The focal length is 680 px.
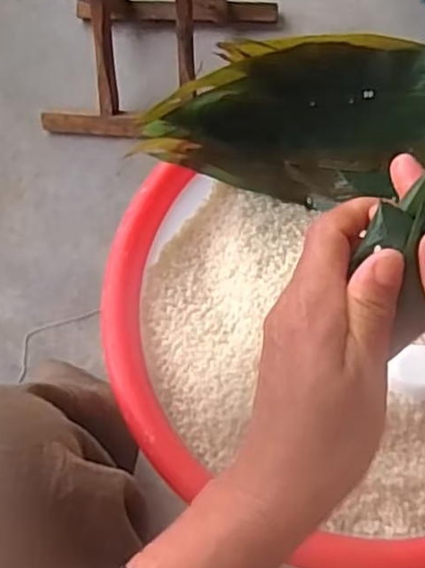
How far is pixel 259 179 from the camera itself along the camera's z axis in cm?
56.4

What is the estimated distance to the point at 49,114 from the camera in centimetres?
103.3

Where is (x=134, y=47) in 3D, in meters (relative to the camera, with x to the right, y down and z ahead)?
(-0.128, -0.389, 1.102)

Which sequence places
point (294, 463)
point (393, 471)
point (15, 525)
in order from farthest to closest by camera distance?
point (393, 471) → point (15, 525) → point (294, 463)

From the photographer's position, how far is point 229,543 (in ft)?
0.898

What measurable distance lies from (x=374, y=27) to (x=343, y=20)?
0.054 metres

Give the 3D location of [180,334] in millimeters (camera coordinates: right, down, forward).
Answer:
(-23, 36, 499)

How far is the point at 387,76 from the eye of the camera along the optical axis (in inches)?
21.06

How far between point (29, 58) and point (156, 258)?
2.332ft

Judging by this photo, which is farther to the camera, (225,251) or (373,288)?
(225,251)

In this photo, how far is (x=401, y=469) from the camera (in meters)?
0.451

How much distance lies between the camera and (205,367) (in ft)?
1.574

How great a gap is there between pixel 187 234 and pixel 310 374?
0.296 metres

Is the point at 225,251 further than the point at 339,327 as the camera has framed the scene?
Yes

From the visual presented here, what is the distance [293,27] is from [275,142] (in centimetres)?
61.7

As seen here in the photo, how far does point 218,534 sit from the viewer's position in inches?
10.82

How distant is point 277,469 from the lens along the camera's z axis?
280 mm

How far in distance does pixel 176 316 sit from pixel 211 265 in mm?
53

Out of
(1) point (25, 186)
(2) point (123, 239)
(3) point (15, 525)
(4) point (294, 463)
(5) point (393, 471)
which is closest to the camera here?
(4) point (294, 463)

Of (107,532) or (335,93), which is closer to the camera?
(107,532)

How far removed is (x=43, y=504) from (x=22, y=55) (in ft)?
3.108

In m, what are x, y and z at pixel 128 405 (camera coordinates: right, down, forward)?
(-0.056, 0.080, 0.465)

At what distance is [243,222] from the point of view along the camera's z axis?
1.779 ft
